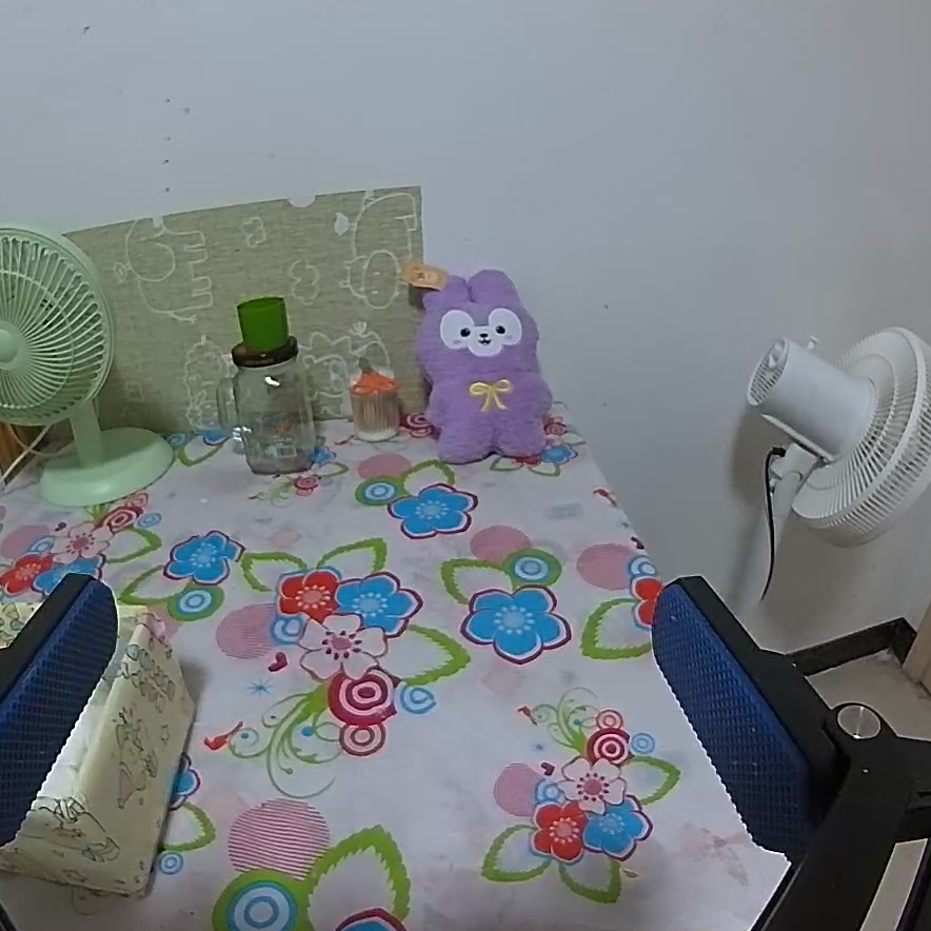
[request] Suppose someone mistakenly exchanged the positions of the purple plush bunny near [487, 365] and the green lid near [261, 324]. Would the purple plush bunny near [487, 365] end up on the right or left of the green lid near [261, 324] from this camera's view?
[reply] Left.
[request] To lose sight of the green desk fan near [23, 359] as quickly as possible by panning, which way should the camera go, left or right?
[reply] Right.
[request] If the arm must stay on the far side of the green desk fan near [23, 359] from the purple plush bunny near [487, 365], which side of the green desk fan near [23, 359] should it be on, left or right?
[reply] Left.
